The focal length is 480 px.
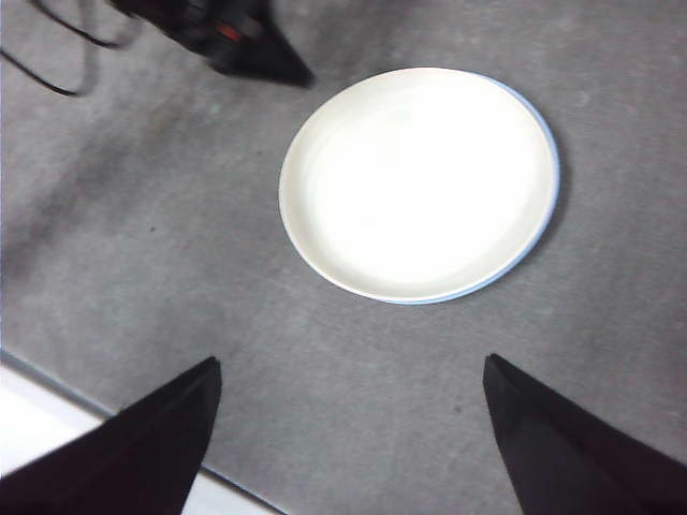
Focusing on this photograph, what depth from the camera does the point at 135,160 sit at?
48.8 cm

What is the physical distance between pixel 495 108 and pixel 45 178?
0.46 meters

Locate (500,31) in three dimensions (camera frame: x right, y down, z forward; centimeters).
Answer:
(13.2, -19.9, 43.1)

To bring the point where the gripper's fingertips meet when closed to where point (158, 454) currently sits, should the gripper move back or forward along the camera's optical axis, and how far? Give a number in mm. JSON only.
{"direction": "back", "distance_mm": 32}

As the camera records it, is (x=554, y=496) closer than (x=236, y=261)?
Yes

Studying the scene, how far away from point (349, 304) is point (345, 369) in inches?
1.98

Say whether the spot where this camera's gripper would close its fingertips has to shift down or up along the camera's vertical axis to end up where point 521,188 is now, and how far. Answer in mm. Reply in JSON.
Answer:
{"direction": "up", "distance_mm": 81}

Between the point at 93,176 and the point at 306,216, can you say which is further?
the point at 93,176

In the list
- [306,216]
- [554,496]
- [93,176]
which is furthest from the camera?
[93,176]

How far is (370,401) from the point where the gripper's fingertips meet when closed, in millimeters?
233

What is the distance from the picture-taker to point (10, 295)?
0.47 metres

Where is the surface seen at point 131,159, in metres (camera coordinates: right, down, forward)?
(-0.222, -0.098, 0.490)

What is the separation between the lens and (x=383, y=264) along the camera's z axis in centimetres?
37.5

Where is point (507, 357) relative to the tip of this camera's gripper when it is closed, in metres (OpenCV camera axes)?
(0.105, 0.040, 0.208)

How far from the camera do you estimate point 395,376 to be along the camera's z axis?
34.6 centimetres

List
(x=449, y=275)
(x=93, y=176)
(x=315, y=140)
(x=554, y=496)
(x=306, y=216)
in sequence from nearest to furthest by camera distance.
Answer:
1. (x=554, y=496)
2. (x=449, y=275)
3. (x=306, y=216)
4. (x=315, y=140)
5. (x=93, y=176)

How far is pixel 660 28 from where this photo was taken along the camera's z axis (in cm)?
39.0

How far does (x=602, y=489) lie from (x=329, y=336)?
0.30 meters

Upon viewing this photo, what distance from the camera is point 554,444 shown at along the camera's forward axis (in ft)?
0.29

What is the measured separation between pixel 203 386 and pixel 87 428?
35.6cm

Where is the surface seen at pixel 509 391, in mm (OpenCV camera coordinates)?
(34, 29, 104)

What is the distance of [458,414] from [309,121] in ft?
0.90

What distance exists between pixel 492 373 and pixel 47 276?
477 millimetres

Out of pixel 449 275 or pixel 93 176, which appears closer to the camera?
pixel 449 275

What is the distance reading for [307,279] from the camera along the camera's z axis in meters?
0.39

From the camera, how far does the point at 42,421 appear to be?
16.09 inches

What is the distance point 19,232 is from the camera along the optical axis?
0.50 meters
